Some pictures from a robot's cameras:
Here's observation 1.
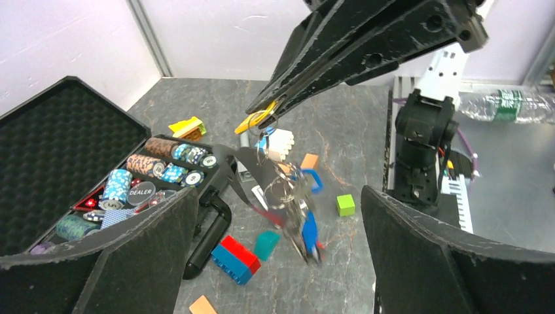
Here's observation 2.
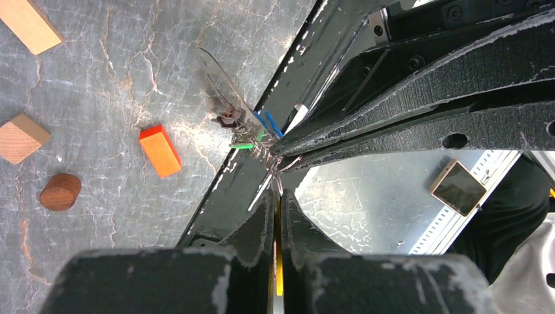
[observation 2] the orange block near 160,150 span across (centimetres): 3.0
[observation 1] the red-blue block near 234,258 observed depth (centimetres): 41.7
